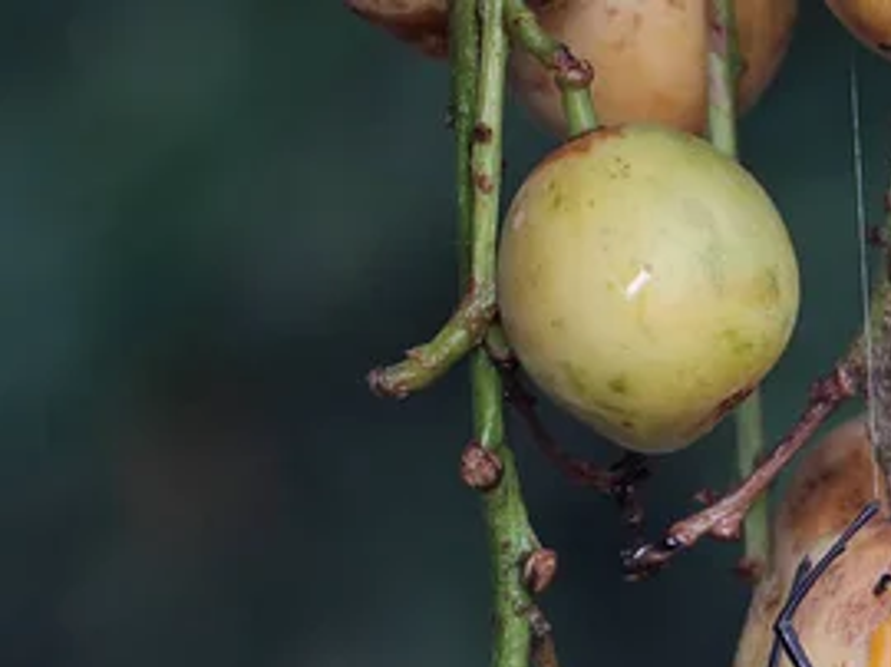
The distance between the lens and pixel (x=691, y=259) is 30.3 centimetres.
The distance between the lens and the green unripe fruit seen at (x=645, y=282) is 30.2 centimetres.
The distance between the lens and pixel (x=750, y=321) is 30.6 centimetres.
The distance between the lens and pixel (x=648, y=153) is 30.4 centimetres.
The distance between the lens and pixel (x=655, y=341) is 30.3 centimetres.
